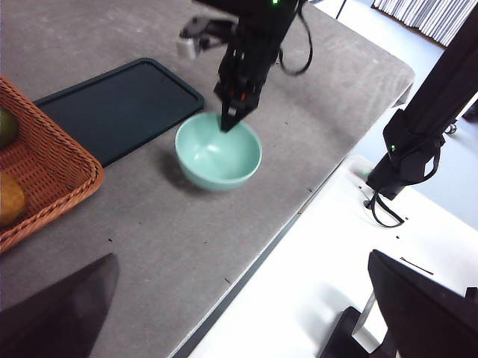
[request] How far does the TCP still need to travel forward to reach the level of the wicker basket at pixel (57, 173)? Answer in inches. A rough figure will do.
[reply] 13
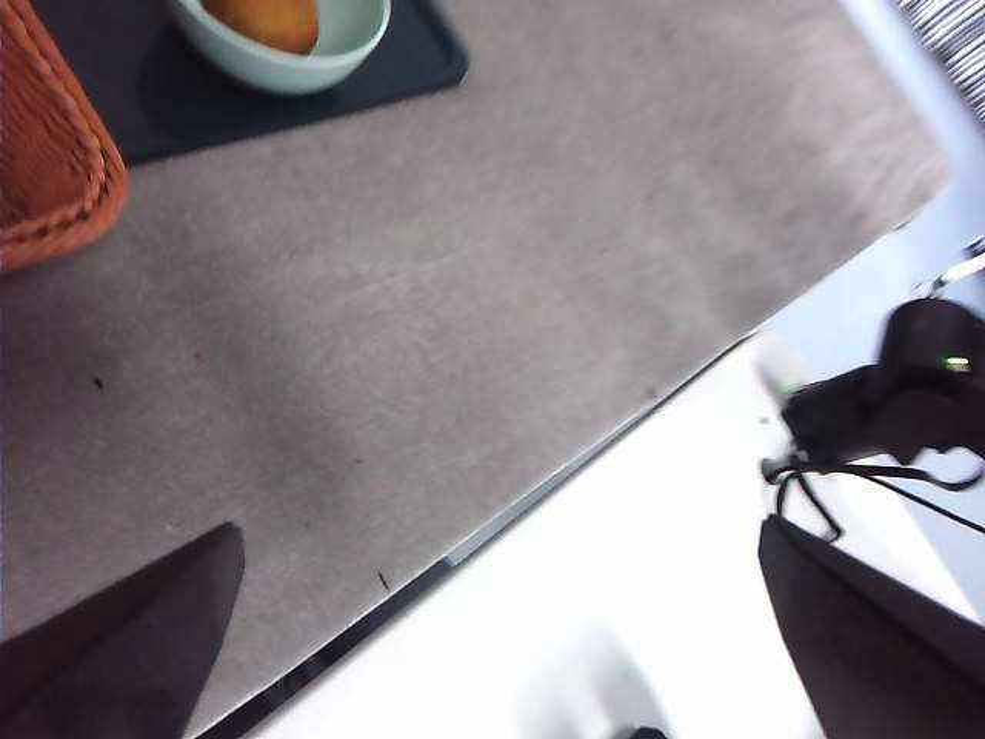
[request] How far does the TCP still need to travel forward to reach the level of the bowl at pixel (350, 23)? Answer in inches. A rough figure will do.
[reply] 14
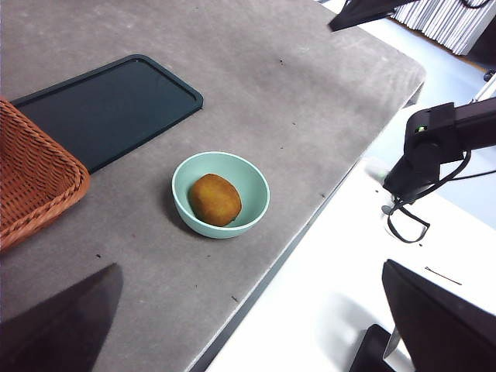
[request] How far does the TCP still need to travel forward to reach the level of the teal-green bowl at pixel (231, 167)? Answer in inches. A rough figure will do.
[reply] 14
